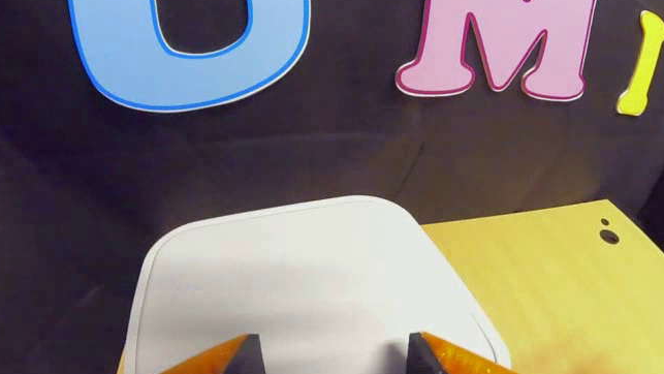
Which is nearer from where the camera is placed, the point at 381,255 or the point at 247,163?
the point at 381,255

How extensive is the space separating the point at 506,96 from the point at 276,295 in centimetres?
46.9

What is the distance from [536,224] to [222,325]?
28.52 inches

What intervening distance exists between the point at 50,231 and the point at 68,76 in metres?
0.369

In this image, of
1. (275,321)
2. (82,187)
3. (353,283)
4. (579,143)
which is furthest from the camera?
(579,143)

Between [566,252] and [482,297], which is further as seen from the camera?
[566,252]

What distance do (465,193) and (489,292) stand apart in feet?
0.720

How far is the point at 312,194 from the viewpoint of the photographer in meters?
0.539

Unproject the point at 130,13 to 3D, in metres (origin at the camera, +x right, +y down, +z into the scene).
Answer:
(-0.235, -0.235, 0.285)

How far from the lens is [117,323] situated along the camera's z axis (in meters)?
0.570

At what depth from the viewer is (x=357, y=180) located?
537 millimetres

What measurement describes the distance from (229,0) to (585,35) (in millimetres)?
528

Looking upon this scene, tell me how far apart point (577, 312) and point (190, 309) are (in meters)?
0.613

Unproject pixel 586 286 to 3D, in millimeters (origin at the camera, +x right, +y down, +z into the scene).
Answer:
(501, 213, 481)

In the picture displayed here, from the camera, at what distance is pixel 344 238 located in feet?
0.772

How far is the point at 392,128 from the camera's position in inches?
18.73

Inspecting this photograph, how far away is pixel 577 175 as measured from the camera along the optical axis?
0.612 meters

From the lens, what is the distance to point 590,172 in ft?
1.999

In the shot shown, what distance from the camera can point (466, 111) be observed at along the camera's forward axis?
467 millimetres

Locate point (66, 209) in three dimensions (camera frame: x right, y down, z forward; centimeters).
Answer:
(-48.0, 3.6, 45.7)

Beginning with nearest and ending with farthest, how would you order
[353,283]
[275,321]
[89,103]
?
[275,321]
[353,283]
[89,103]

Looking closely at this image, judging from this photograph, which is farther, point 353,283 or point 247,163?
point 247,163

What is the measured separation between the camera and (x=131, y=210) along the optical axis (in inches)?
19.35
